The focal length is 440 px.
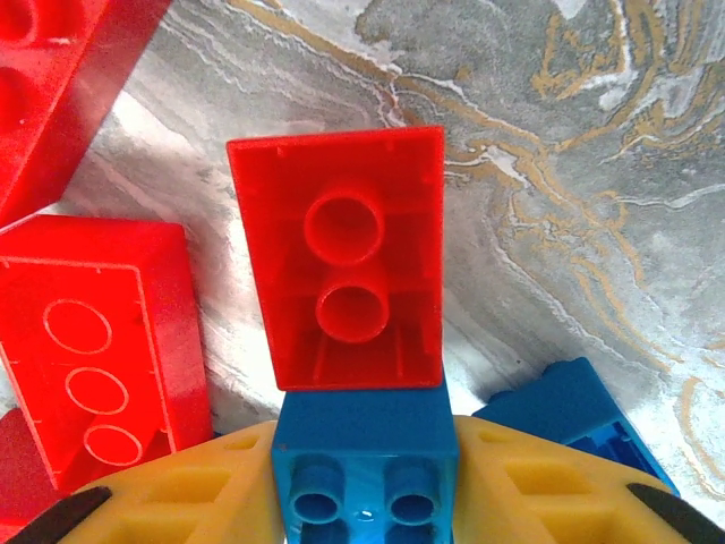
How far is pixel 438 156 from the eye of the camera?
65mm

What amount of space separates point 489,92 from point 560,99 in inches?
0.52

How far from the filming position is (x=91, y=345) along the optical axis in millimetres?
85

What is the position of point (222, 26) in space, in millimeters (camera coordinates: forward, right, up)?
(78, -25, 44)

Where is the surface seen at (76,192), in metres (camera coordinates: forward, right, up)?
(0.093, -0.061, 0.017)

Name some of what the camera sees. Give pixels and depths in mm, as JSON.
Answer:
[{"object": "upturned red brick", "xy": [346, 266], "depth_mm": 75}, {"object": "blue brick", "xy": [365, 442], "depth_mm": 75}]

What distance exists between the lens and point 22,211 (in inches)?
3.24

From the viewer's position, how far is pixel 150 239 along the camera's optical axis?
82 mm

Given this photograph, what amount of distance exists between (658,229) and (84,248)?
0.113m

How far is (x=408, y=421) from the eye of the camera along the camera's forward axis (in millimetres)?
78

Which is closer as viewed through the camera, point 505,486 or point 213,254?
point 505,486

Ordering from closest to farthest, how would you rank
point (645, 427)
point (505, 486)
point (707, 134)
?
point (505, 486) → point (707, 134) → point (645, 427)

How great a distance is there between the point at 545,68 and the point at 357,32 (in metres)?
0.035

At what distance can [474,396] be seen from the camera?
116 mm

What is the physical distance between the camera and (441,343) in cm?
8.0

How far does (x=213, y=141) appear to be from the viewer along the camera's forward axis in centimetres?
8.8

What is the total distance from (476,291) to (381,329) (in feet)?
0.104

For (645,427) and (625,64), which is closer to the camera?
(625,64)
